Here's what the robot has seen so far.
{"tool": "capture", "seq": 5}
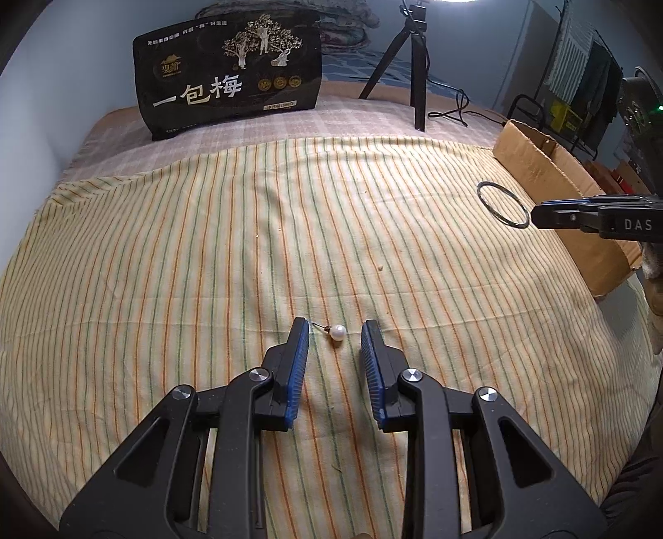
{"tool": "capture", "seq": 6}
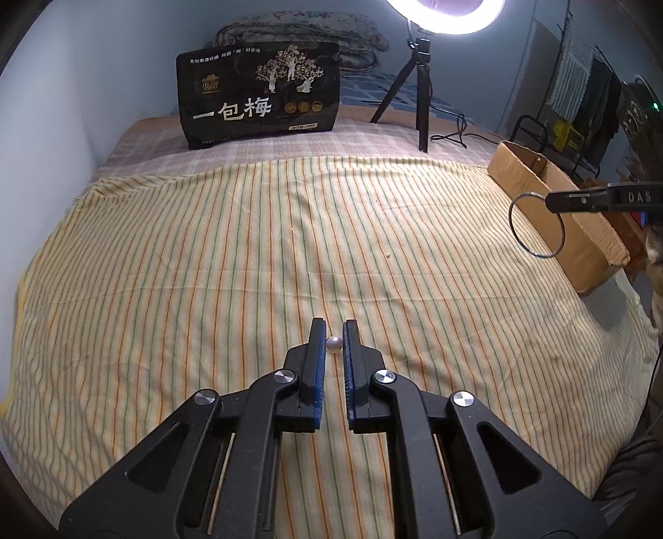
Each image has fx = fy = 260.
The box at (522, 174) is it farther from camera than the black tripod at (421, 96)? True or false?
false

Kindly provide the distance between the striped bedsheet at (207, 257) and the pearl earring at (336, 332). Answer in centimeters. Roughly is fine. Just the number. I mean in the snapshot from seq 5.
9

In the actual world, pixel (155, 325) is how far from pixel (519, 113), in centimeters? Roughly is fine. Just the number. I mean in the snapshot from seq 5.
267

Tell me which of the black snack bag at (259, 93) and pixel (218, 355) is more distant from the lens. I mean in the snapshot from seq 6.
black snack bag at (259, 93)

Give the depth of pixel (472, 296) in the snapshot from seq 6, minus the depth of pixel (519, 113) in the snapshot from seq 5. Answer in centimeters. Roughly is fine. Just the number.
-136

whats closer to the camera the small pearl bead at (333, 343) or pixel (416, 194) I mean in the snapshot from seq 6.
small pearl bead at (333, 343)

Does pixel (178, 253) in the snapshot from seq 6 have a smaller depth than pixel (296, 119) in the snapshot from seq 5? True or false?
true

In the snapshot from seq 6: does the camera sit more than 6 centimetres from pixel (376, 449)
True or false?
true

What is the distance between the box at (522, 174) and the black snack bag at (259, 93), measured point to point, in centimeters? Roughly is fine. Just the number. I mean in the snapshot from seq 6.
38

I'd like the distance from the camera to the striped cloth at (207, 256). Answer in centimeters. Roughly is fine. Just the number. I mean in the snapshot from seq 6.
18

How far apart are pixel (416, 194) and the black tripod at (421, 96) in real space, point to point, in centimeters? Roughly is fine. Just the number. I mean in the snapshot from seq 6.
21

